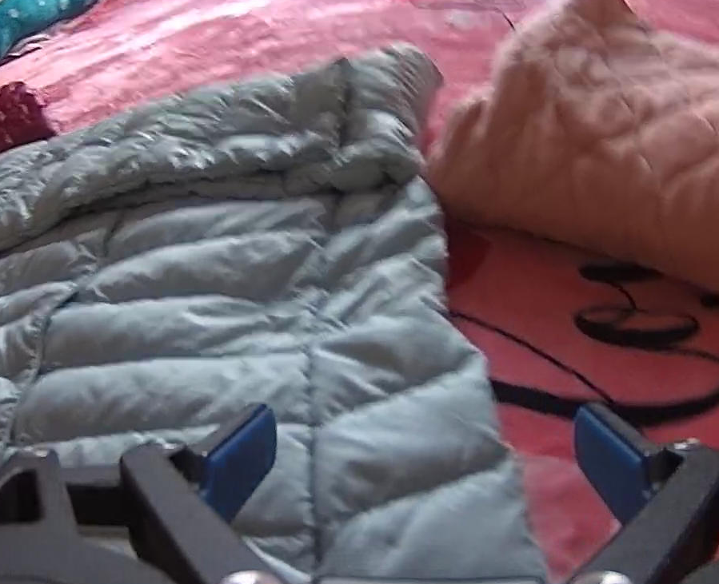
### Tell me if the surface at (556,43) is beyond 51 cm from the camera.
No.

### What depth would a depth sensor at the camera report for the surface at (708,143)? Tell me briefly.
Looks like 25 cm.

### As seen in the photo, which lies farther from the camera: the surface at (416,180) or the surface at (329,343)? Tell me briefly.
The surface at (416,180).

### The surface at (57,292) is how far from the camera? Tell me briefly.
Roughly 31 cm.

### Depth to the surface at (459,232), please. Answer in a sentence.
The camera is 33 cm from the surface at (459,232).

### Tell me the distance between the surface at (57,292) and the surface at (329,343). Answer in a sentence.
I get 17 cm.

